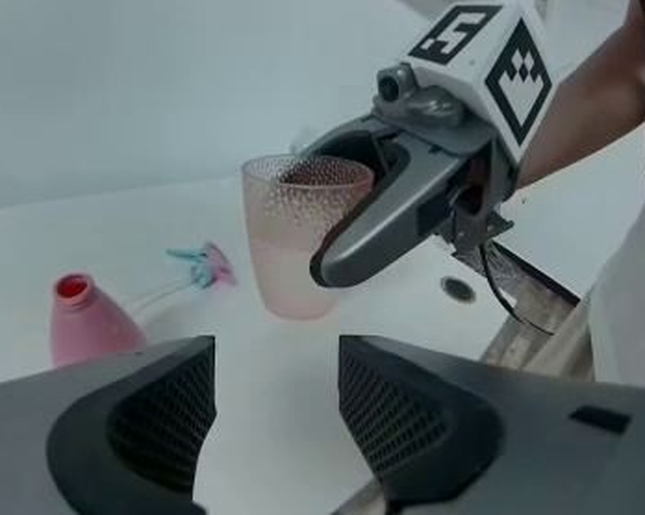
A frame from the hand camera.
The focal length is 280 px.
The cup seen at <306, 230> lies at roughly 14 cm from the camera.
Comparing the container seen at <88, 323> with pixel <493, 247>, the nearer to the camera is the container seen at <88, 323>.
The vector from pixel <115, 382> to the cup seen at <306, 230> has a length of 10 cm.
Measured from the camera, pixel <373, 160> is 19 cm away.
The camera is separated from pixel <112, 288> by 32 cm.
